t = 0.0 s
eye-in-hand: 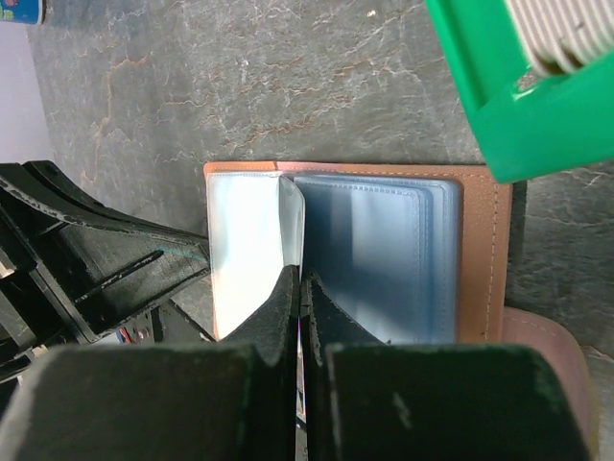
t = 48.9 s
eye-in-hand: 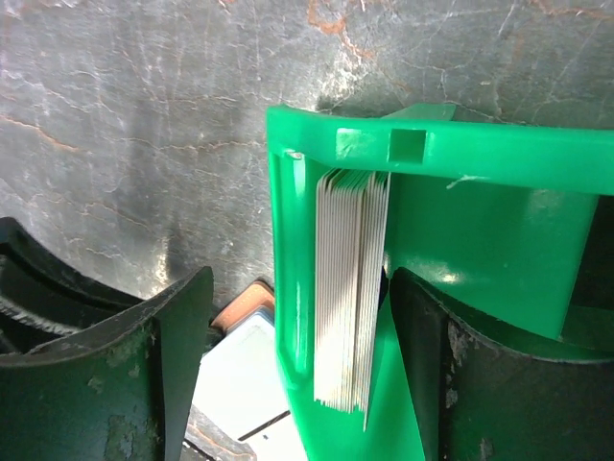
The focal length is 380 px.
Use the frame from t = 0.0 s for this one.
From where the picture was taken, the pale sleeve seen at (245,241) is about 8 inches away.
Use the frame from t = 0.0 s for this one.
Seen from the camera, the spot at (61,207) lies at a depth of 8 inches.
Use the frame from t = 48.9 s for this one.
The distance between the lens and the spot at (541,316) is 6 inches.
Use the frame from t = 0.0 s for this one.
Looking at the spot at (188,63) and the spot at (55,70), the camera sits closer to the spot at (188,63).
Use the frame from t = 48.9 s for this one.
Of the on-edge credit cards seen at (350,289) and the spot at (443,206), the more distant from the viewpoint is the spot at (443,206).
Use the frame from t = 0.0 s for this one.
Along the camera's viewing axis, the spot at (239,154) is 8 inches out.
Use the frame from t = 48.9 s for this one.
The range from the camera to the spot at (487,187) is 6 inches.
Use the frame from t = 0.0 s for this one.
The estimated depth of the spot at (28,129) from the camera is 21 inches.
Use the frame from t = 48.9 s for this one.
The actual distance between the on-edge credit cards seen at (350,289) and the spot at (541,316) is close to 4 inches.
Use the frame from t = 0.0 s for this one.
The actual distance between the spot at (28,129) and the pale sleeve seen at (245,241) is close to 21 inches.
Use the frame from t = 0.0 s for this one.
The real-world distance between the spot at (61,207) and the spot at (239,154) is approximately 4 inches.
